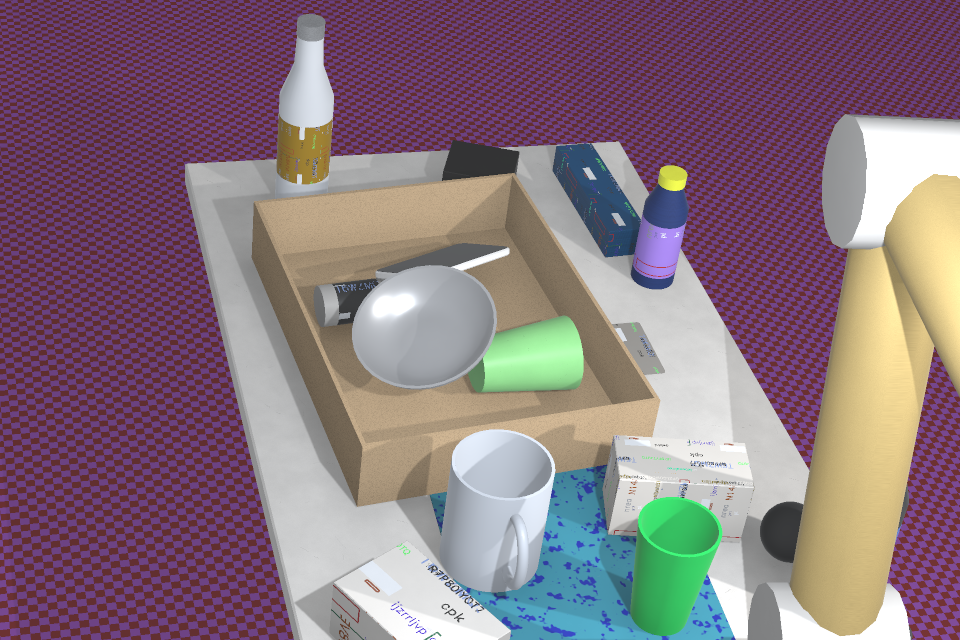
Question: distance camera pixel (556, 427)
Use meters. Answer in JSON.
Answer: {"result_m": 1.70}

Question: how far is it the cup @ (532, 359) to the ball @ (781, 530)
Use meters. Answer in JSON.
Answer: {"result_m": 0.30}

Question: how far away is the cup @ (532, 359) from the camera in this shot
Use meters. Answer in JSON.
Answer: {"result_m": 1.78}

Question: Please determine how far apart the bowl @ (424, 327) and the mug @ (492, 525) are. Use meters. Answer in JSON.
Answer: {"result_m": 0.31}

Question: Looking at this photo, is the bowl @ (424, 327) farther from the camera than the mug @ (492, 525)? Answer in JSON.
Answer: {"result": true}

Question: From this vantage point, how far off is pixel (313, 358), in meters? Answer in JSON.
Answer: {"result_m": 1.76}

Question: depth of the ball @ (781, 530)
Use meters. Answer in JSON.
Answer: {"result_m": 1.65}

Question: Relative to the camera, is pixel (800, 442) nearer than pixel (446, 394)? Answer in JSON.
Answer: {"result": false}

